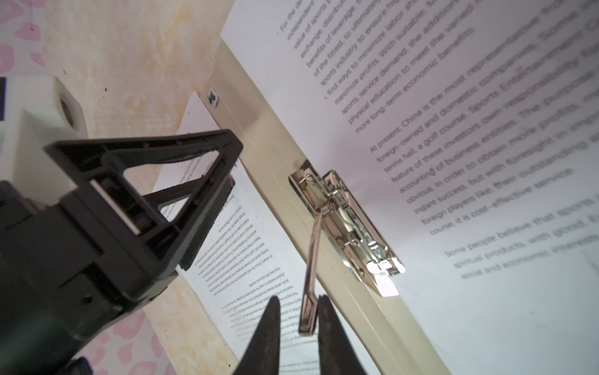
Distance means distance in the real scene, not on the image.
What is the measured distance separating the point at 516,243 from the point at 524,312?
0.035 metres

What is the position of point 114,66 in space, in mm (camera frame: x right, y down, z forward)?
(-220, -138, 252)

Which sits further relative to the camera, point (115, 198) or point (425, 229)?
point (425, 229)

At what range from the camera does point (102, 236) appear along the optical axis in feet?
0.263

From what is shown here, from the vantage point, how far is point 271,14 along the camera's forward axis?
0.132 m

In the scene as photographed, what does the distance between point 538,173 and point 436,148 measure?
0.038 m

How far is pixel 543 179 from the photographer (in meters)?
0.088

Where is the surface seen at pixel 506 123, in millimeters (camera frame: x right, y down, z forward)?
(89, -26, 89)

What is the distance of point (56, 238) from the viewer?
0.078 metres

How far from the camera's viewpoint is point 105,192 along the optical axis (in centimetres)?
8.8

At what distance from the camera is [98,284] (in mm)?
81

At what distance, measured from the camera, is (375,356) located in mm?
160

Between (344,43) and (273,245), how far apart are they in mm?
148

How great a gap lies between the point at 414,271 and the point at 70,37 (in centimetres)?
49.2

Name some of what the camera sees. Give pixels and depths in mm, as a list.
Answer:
- metal clip (350, 220): 138 mm

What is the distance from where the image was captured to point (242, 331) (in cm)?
25.9

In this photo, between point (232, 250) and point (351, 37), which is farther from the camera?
point (232, 250)
